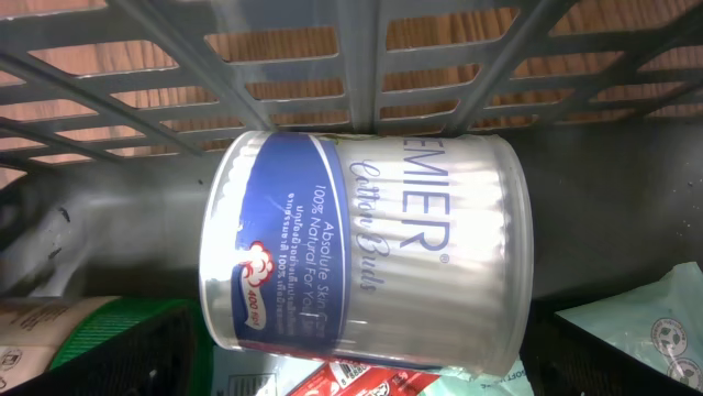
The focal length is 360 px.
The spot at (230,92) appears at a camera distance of 3.8 in.
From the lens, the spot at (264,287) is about 3.5 in away.
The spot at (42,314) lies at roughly 4.8 in from the camera.
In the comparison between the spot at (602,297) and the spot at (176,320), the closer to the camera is the spot at (176,320).
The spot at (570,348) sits 2.9 in from the camera.
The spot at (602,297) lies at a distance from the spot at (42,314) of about 8.7 in.
